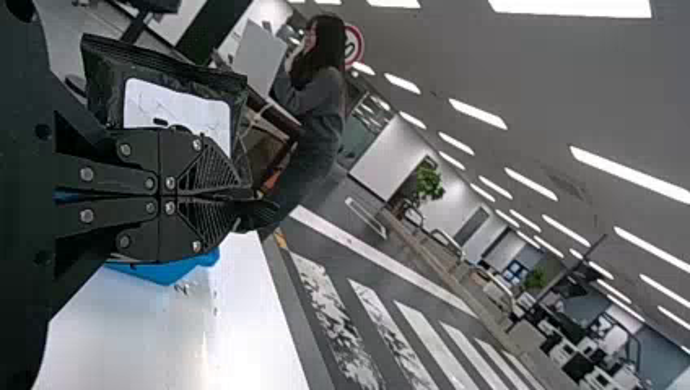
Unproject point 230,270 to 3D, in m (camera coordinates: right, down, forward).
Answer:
(-0.212, 0.137, 0.625)

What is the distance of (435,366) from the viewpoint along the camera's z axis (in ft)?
9.914

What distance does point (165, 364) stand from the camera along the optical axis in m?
0.374

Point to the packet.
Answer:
(178,111)

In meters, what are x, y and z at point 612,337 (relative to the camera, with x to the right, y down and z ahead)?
(5.017, 2.749, 6.680)

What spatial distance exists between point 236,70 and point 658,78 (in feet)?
9.102

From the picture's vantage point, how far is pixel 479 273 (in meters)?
7.711

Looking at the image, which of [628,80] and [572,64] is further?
[572,64]

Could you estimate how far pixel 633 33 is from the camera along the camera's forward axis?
89.25 inches

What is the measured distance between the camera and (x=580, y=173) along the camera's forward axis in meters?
4.472

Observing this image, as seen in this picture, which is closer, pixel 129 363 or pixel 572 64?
pixel 129 363

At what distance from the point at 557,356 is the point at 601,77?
6112 millimetres

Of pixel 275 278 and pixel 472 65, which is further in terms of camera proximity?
pixel 472 65

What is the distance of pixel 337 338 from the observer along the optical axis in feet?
7.585

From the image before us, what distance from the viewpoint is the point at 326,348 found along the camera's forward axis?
211.8cm

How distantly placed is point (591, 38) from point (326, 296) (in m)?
2.760

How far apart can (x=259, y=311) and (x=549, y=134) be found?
4549 millimetres

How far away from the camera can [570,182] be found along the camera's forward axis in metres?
4.899
